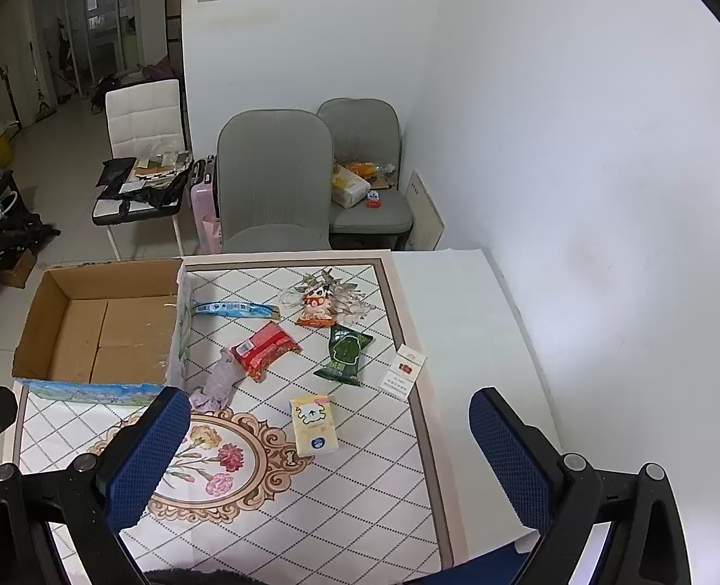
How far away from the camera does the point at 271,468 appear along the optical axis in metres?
0.457

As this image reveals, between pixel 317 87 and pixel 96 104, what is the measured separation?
10.607ft

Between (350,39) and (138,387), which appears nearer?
(138,387)

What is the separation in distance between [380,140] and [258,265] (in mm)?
940

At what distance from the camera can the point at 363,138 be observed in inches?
52.32

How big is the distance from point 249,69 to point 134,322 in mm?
1088

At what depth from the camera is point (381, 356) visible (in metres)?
0.615

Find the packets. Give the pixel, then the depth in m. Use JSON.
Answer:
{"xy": [265, 349], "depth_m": 0.562}

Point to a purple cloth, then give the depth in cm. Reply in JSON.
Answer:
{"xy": [218, 387], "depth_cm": 51.7}

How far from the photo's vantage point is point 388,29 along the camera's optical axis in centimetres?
100.1

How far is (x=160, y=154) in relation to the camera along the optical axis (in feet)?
4.202

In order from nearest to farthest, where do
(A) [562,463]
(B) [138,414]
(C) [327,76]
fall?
(A) [562,463] → (B) [138,414] → (C) [327,76]

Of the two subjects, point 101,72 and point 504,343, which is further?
point 101,72

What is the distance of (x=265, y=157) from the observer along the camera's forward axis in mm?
974

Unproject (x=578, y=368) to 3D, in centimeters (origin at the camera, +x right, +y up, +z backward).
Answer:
(43.2, -14.7, -54.5)

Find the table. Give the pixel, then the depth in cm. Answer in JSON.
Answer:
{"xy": [332, 512], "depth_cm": 43.1}

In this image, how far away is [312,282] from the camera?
0.689 m

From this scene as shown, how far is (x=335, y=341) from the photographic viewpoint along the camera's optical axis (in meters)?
0.596

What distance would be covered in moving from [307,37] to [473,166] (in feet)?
2.645

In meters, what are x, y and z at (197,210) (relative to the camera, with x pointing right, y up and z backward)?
(-0.650, 0.336, -1.211)

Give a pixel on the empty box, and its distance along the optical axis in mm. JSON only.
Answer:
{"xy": [61, 300], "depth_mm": 507}
